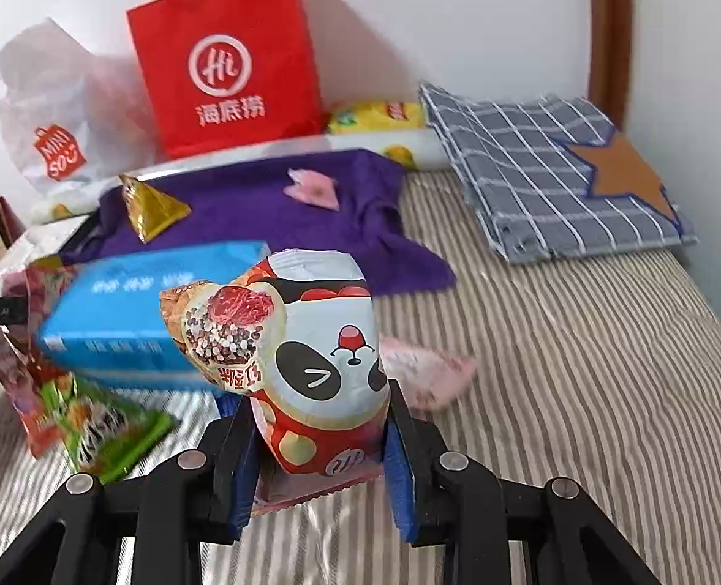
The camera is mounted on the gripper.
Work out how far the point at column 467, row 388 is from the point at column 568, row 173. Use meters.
~0.290 meters
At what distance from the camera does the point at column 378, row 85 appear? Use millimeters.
~515 millimeters
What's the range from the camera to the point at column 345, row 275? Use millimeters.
~100 millimeters
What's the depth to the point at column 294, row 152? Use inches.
~16.3 inches
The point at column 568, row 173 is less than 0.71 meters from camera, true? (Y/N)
Y
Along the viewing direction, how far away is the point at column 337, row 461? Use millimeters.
~91 millimeters
